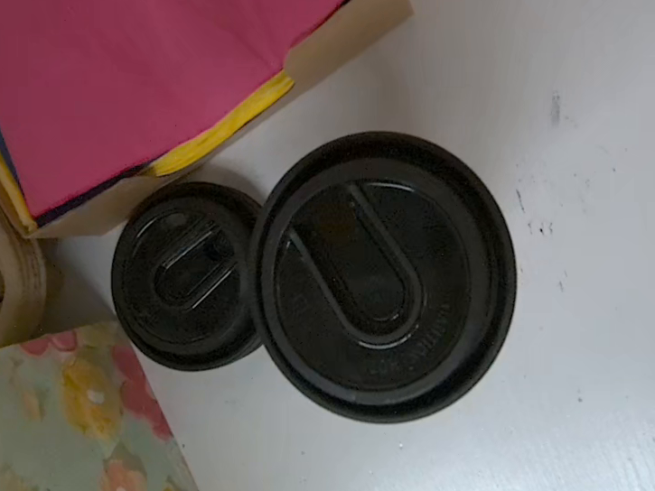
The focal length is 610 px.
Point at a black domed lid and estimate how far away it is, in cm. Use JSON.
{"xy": [382, 243], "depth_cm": 18.9}
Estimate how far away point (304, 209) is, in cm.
19.4
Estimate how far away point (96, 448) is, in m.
0.276
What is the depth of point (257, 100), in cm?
27.9
